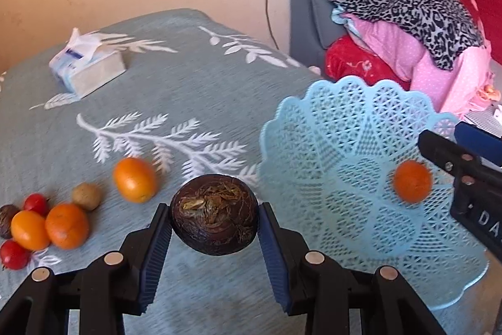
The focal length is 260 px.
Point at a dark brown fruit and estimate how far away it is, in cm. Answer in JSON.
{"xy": [214, 214], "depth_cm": 10.5}
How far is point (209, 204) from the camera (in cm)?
10.8
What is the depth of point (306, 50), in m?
1.47
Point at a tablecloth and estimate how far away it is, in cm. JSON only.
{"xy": [175, 95], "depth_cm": 33.0}
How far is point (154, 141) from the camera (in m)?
0.27
